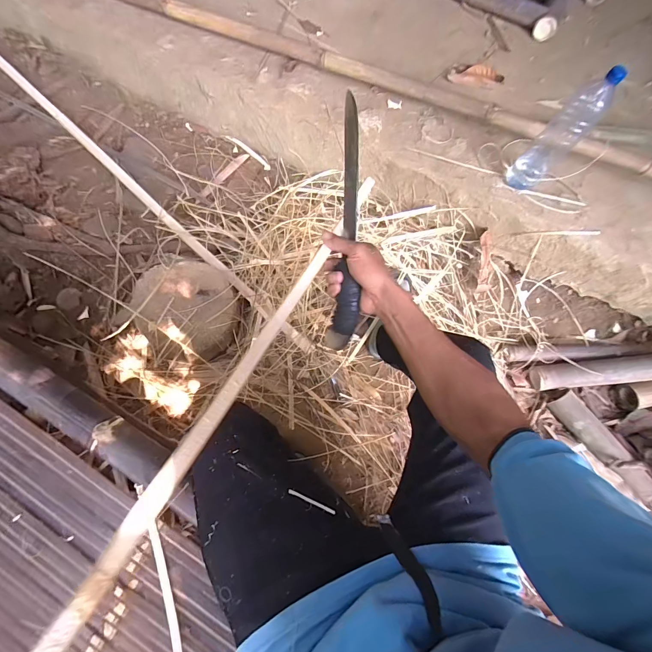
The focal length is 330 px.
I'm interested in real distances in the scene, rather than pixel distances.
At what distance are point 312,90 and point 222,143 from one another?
1.152 feet

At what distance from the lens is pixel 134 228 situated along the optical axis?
1076mm

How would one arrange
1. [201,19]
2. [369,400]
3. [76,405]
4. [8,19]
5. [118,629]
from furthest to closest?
[8,19] > [201,19] > [369,400] > [76,405] > [118,629]

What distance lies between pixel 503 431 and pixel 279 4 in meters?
1.469

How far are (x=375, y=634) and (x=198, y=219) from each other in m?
1.060

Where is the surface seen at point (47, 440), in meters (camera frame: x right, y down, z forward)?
(-0.453, 0.186, 0.544)

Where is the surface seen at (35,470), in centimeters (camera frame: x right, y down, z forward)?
(-45.7, 22.8, 52.6)

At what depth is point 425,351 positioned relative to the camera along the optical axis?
42.5 centimetres

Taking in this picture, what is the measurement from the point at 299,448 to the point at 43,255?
0.933 meters

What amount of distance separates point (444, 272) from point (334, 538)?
2.736 feet

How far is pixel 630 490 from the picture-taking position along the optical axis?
91.0 centimetres

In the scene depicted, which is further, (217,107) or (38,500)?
(217,107)

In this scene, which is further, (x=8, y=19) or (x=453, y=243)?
(x=8, y=19)

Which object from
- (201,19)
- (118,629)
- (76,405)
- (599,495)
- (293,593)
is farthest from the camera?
(201,19)

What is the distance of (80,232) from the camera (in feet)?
3.337

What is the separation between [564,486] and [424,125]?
1.031 m

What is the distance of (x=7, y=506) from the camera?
1.657 ft

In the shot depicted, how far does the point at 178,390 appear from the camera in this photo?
3.097 feet

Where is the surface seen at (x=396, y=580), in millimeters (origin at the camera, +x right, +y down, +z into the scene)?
(82, 297, 391)

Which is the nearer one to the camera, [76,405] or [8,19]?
[76,405]

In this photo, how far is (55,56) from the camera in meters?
1.169

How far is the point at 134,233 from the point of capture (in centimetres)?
104.4

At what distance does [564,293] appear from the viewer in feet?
3.527
